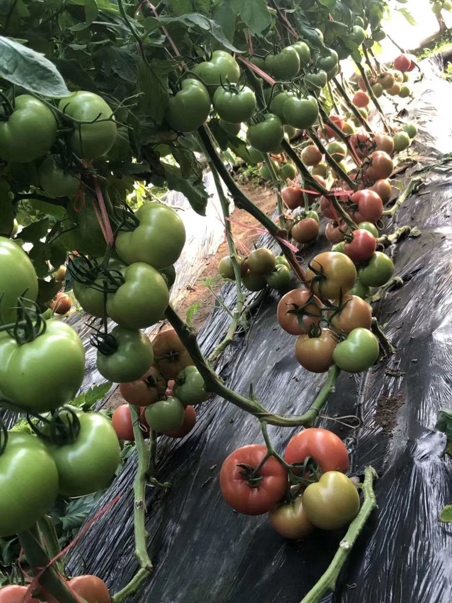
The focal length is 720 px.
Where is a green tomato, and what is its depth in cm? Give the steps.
Position in the image: (87, 457)
Endpoints: (70, 497), (105, 416)
Size in pixels = sqrt((105 - 70)^2 + (497 - 416)^2) = 88 px
Physical size: about 7.3 cm
Depth = focal length * physical size / size in pixels = 720 * 7.3 / 88 = 59.7 cm
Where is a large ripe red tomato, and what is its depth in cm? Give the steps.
Position in the image: (252, 483)
Endpoints: (235, 450), (269, 511)
Size in pixels = sqrt((269 - 235)^2 + (511 - 450)^2) = 70 px
Physical size: about 8.5 cm
Depth = focal length * physical size / size in pixels = 720 * 8.5 / 70 = 87.4 cm
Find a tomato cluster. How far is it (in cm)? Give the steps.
Position in the image: (294, 484)
Endpoints: (220, 479), (356, 489)
Size in pixels = sqrt((356 - 220)^2 + (489 - 479)^2) = 136 px
Physical size: about 16.6 cm
Depth = focal length * physical size / size in pixels = 720 * 16.6 / 136 = 87.9 cm
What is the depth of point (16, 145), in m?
0.629
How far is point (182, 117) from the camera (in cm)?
80.2
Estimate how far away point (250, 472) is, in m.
0.886
